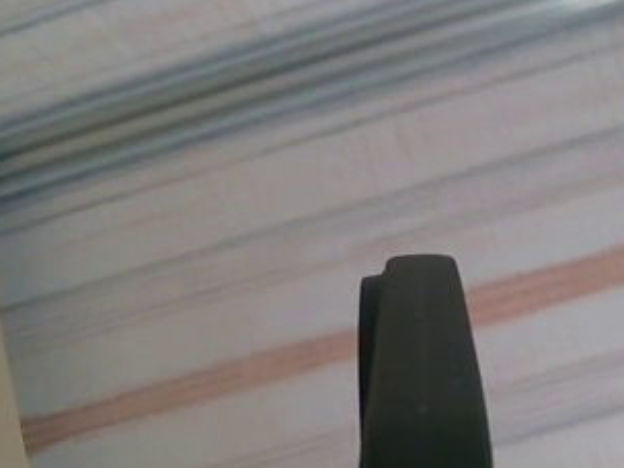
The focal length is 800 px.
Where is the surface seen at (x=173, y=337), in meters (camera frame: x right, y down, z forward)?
(-0.124, 0.095, 0.741)

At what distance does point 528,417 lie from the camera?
0.66 m

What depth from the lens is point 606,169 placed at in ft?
2.28

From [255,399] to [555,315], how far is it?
27.5cm

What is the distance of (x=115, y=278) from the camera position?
2.503ft

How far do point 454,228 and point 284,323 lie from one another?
0.17 meters

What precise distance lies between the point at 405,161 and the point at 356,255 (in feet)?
0.32

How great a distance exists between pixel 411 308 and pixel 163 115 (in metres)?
0.70

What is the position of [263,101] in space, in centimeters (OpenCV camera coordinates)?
(-4.2, -12.0, 76.0)

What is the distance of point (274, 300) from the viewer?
0.73 m

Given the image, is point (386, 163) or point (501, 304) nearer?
point (501, 304)

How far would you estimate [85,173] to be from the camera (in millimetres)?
788

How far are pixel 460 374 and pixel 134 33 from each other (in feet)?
2.11

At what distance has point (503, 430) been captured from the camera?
0.67 metres

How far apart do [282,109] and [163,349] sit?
0.806 ft

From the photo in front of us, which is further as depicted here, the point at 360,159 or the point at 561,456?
the point at 360,159

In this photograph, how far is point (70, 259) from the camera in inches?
30.50

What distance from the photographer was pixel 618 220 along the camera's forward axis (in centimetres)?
68.3

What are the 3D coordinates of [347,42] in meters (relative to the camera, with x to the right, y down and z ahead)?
(0.034, -0.171, 0.738)

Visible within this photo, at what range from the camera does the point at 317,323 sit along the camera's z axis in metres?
0.72

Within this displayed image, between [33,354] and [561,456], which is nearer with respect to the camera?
[561,456]
